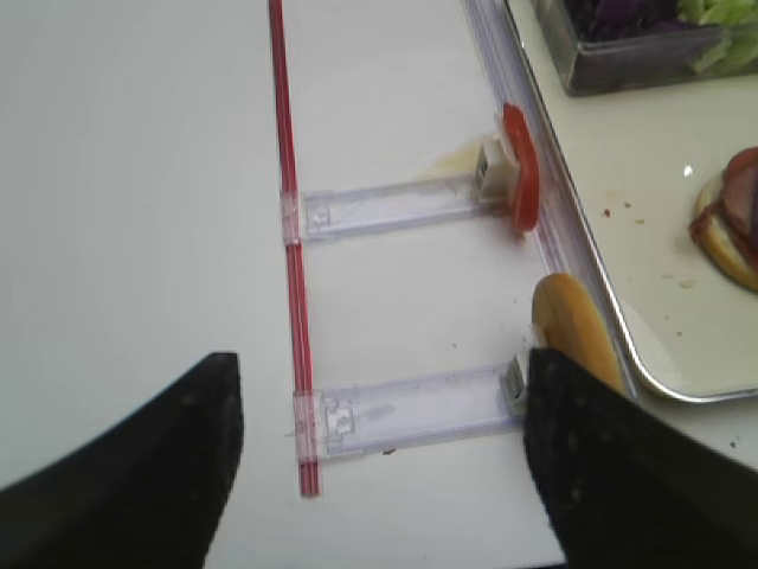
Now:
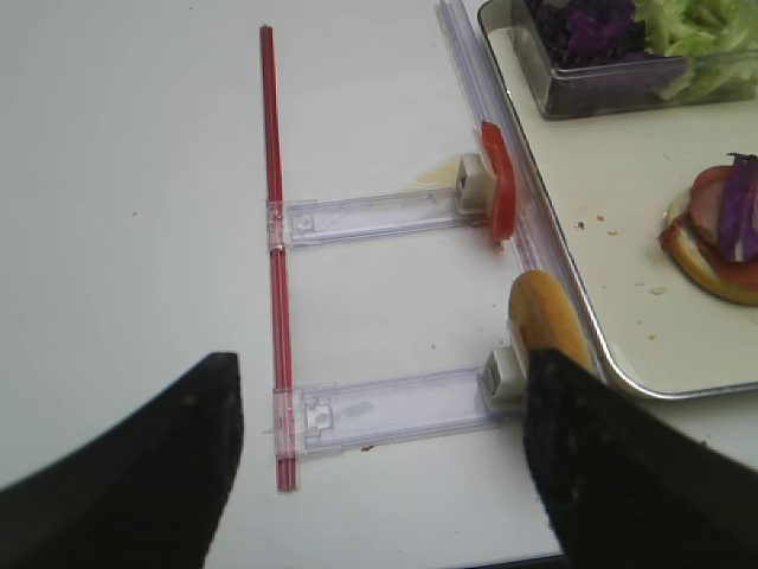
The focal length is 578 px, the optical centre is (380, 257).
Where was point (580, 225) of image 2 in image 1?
[606, 213]
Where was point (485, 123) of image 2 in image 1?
[506, 106]
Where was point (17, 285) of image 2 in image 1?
[33, 285]
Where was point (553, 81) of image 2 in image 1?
[579, 56]
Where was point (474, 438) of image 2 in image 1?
[496, 440]
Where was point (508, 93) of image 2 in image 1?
[530, 66]
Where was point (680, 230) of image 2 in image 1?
[712, 219]
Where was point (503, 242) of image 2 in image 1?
[526, 233]
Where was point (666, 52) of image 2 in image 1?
[700, 20]
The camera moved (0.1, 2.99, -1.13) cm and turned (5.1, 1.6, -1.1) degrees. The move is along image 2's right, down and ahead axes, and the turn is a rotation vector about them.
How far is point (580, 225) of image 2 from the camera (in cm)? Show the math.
In image 1: (606, 213)
Lens distortion: small
Without the rotation = (606, 213) rotated by (-5.1, -1.6, 1.1) degrees = (587, 269)
Shift in y = 269 - 225 = 44 px
Pixels from centre = 269 - 257 = 12 px
Depth = (focal length * move down - pixels from centre * move ahead) / shift = (578 * 2.99 - 12 * (-1.13)) / 44 = (1728.22 - (-13.56)) / 44 = 1741.78 / 44 = 39.6 cm
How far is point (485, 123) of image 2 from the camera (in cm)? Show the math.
In image 1: (506, 106)
Lens distortion: small
Without the rotation = (506, 106) rotated by (-5.1, -1.6, 1.1) degrees = (489, 163)
Shift in y = 163 - 123 = 40 px
Pixels from centre = 163 - 257 = -94 px
Depth = (focal length * move down - pixels from centre * move ahead) / shift = (578 * 2.99 - (-94) * (-1.13)) / 40 = (1728.22 - 106.22) / 40 = 1622 / 40 = 40.5 cm
